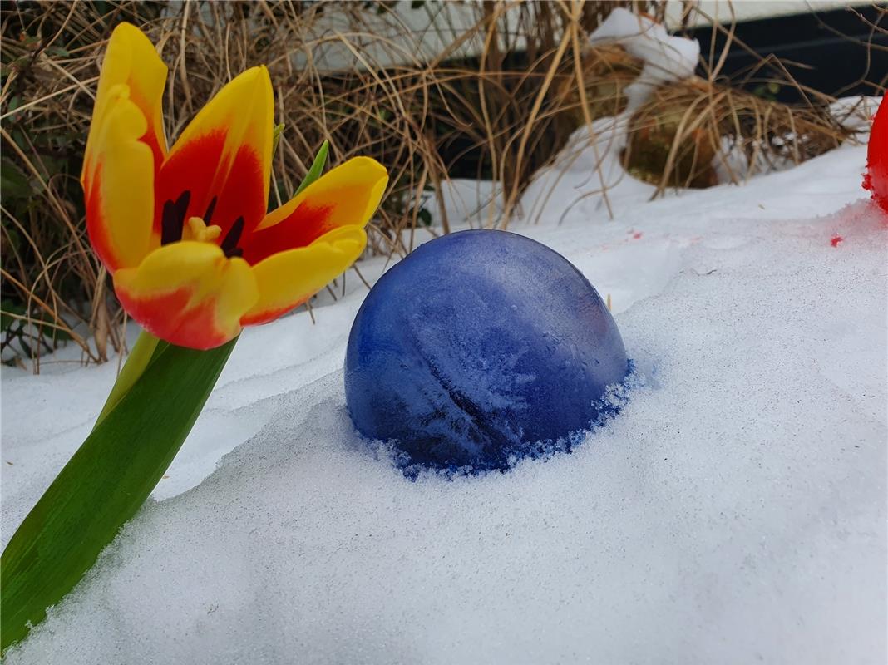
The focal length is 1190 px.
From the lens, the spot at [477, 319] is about 15.3 inches away.
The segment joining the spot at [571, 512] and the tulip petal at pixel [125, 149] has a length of 6.6 inches.
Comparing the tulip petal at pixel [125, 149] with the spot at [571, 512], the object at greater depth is the spot at [571, 512].
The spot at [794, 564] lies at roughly 12.9 inches from the camera.
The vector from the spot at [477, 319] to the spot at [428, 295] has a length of 0.8 inches.
